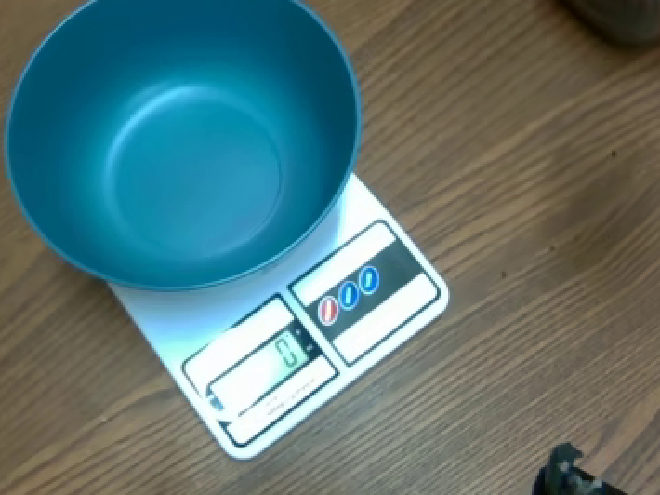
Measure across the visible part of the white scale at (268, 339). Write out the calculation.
Physical size ~ 15.2 cm
Edges: (173, 378), (397, 225)
Apparent size = sqrt((397 - 173)**2 + (378 - 225)**2) = 271 px
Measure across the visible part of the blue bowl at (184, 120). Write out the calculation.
Physical size ~ 16.6 cm
Edges: (13, 186), (351, 73)
Apparent size = sqrt((351 - 13)**2 + (186 - 73)**2) = 356 px
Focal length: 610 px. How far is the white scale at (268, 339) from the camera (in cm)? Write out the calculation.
Depth = focal length * physical size / apparent size = 610 * 15.2 / 271 = 34.2 cm
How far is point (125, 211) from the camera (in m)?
0.338
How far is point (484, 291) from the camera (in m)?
0.350
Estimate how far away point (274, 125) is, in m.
0.348
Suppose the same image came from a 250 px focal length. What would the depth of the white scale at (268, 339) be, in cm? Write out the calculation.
Depth = focal length * physical size / apparent size = 250 * 15.2 / 271 = 14.0 cm
